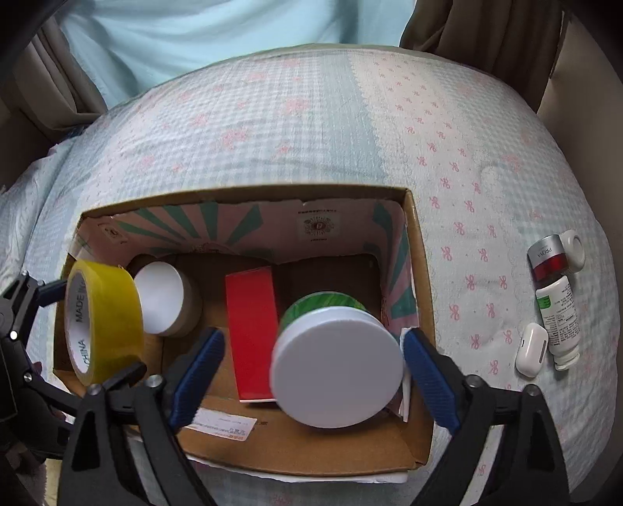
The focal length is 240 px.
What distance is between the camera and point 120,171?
0.313 meters

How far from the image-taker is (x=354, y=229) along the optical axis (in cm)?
17.8

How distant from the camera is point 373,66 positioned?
34.1cm

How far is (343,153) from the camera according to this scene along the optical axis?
26.4 cm

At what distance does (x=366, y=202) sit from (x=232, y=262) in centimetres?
14.4

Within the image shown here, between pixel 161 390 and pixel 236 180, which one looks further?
pixel 236 180

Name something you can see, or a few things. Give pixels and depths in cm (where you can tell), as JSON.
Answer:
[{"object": "white bottle", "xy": [559, 323]}, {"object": "white earbud case", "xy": [532, 350]}, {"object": "white lid", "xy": [337, 370], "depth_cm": 9.4}, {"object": "red-and-silver bottle", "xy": [547, 257]}, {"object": "red box", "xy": [253, 331], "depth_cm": 17.0}, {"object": "pale blue checked bedspread", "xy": [312, 136], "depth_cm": 27.8}]

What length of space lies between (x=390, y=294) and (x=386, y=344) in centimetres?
8.2

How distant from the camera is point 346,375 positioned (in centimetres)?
9.6

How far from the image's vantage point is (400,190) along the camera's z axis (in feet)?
0.442

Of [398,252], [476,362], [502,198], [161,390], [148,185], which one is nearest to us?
[161,390]

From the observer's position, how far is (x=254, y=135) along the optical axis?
11.40 inches

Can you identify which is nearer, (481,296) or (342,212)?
(342,212)

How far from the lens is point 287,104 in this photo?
309 millimetres

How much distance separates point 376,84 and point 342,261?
13.48 inches

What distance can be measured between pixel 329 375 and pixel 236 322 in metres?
0.103

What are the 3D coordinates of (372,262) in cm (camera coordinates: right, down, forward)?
(5.7, -0.4, 21.6)

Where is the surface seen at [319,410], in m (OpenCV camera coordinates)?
(0.004, 0.068, 0.098)
